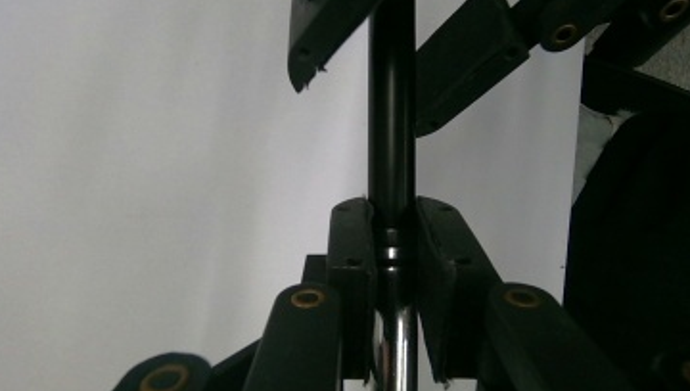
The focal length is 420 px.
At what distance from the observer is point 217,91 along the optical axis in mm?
203

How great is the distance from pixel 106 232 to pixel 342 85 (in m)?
0.13

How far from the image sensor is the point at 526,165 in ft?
0.70

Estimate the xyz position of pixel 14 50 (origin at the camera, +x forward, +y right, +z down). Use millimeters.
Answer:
(196, -154, -67)

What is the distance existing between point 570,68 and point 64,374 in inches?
11.25

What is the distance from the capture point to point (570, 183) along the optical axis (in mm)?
215

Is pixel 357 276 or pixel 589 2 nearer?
pixel 357 276

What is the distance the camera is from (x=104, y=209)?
0.612 ft

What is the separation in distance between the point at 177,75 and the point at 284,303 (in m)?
0.17

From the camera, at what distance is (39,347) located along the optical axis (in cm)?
17.3

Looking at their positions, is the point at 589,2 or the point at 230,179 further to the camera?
the point at 230,179

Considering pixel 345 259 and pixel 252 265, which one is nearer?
pixel 345 259

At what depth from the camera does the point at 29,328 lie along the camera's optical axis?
174mm

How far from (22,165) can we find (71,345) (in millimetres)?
83

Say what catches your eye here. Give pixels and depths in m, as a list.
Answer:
- black pen [393, 123]: 0.088 m

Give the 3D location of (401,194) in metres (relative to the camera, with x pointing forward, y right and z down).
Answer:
(0.088, 0.012, 0.000)

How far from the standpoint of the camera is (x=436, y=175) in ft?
0.68

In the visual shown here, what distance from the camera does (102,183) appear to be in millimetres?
189
